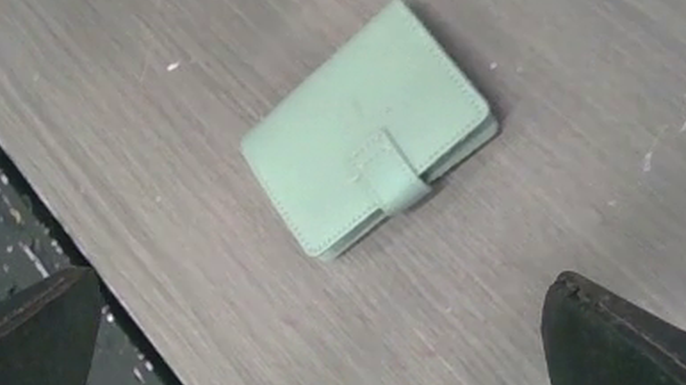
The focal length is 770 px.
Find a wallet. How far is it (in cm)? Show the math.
Location: (383, 122)
Edge pixels: (278, 213), (451, 62)
Apparent size = √((451 - 278)² + (213 - 62)²) = 230 px
Actual size ≈ 10.3 cm
Distance = focal length × actual size / apparent size = 770 × 10.3 / 230 = 34.5 cm
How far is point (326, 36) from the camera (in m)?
0.38
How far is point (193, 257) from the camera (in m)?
0.41
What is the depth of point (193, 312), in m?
0.41
